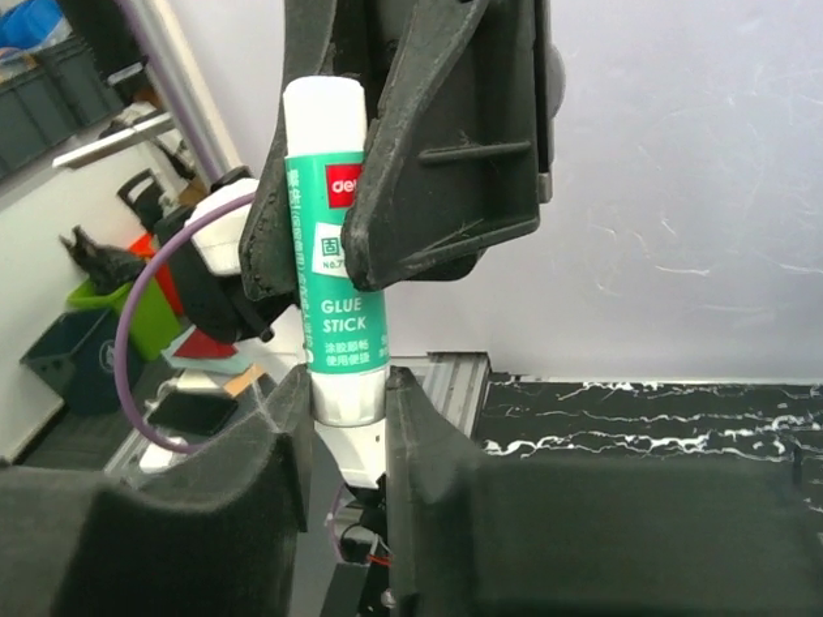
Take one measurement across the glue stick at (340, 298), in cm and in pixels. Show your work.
Real span ~ 7.9 cm
Endpoints: (319, 76), (353, 425)
Span in pixels = sqrt((353 - 319)**2 + (425 - 76)**2) = 351 px
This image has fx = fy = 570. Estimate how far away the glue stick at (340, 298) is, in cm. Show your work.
Distance from the camera = focal length * real span / span in pixels = 570 * 7.9 / 351 = 12.8 cm
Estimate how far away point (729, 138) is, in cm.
57.2
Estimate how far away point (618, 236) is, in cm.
67.6
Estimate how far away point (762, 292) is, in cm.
66.6
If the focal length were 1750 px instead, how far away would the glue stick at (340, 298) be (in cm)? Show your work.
Distance from the camera = focal length * real span / span in pixels = 1750 * 7.9 / 351 = 39.4 cm
